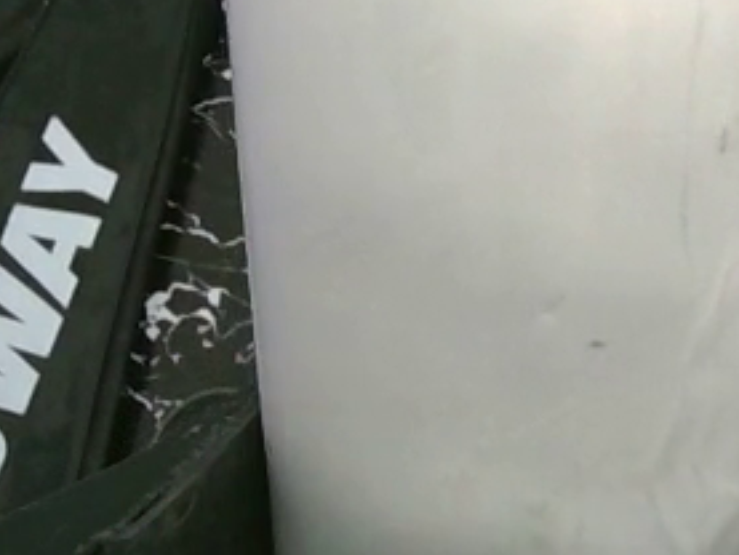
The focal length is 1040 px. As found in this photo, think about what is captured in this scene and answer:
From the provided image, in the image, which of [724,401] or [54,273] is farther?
[54,273]

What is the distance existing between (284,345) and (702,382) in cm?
4.2

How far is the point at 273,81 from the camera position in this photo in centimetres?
10.2

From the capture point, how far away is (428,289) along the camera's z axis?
0.312ft

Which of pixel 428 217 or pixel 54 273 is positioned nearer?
pixel 428 217

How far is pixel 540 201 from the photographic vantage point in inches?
3.58

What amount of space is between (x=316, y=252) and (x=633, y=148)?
1.25 inches

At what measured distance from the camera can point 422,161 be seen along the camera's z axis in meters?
0.093

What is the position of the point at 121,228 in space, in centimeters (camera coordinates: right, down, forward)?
(-12.2, -2.5, 55.0)

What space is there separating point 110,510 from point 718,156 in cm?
6.5

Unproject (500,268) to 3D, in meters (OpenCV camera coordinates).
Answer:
(0.012, -0.001, 0.093)

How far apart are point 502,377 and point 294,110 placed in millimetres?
32

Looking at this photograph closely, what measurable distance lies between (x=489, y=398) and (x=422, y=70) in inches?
1.19

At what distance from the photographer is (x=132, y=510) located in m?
0.101

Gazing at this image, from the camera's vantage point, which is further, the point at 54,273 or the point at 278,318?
the point at 54,273

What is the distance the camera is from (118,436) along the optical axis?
0.504 meters

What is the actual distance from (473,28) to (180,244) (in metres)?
0.462

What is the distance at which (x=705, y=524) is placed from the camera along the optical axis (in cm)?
9.8

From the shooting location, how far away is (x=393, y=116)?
0.093m

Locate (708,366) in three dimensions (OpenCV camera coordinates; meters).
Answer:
(0.032, 0.009, 0.096)

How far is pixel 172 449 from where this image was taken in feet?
0.394
